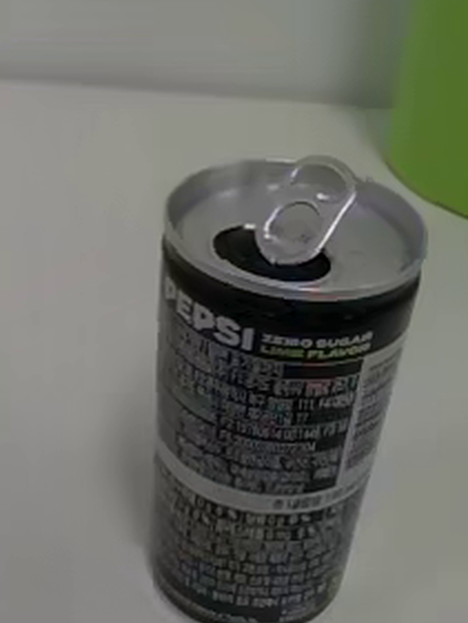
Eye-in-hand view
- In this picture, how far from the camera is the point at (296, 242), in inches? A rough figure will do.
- Somewhere near 7 in.
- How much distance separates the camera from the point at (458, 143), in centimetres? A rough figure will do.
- It's 41 cm away.
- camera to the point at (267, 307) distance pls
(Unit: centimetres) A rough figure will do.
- Roughly 16 cm from the viewpoint.
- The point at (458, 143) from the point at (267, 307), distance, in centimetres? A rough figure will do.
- I get 28 cm.
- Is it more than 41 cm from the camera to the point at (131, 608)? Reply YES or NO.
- NO
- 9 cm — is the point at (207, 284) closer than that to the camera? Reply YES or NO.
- NO
